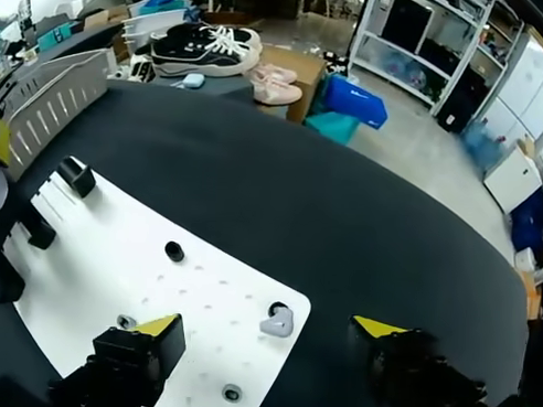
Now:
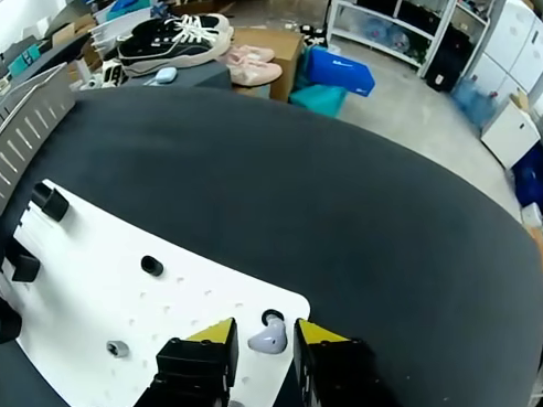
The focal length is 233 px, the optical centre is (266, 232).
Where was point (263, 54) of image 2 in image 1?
[286, 75]
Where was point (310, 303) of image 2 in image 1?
[311, 303]
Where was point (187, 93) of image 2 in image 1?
[215, 101]
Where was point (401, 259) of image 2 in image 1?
[393, 277]
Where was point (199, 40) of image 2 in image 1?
[230, 52]
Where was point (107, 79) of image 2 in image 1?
[134, 74]
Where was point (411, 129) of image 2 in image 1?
[416, 166]
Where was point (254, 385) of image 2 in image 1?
[253, 370]
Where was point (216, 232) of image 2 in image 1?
[236, 231]
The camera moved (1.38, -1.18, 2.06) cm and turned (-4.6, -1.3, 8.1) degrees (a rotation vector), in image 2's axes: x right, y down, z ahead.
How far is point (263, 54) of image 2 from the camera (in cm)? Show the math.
Same point in image 1: (286, 75)
Lens distortion: too large to triangulate
Depth by eye ≈ 62.9 cm
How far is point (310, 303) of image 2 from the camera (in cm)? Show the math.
Same point in image 1: (311, 303)
Lens distortion: small
With the camera's turn undone = (311, 303) rotated by (4.6, 1.3, -8.1) degrees = (324, 276)
Disparity in y = 276 - 303 = -27 px
Pixels from centre = 276 - 232 = 44 px
Depth = (focal length * move down - pixels from centre * move ahead) / disparity = (233 * (-1.18) - 44 * 2.06) / (-27) = (-274.94 - 90.64) / (-27) = -365.58 / (-27) = 13.5 cm
